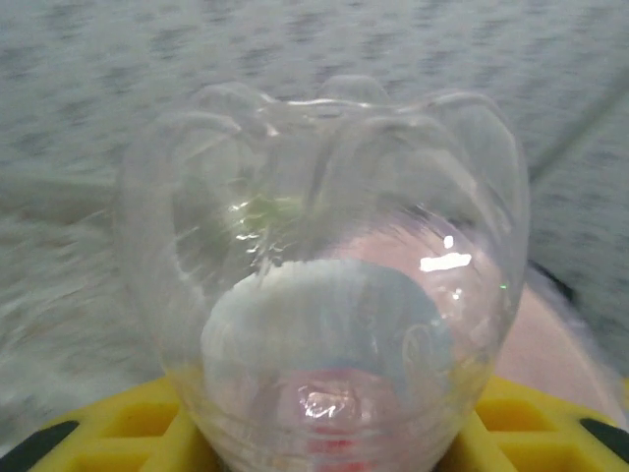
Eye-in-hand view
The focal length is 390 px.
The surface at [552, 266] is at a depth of 0.902 metres.
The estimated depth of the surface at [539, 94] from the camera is 0.736 metres.
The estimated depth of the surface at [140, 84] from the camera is 0.535 metres.
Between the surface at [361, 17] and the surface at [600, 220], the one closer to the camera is the surface at [361, 17].
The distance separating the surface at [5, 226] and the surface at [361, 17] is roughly 0.556 metres.
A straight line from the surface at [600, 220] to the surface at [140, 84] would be 0.909 metres long.
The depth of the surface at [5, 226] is 0.501 metres.
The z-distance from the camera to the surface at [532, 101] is 0.747 metres.
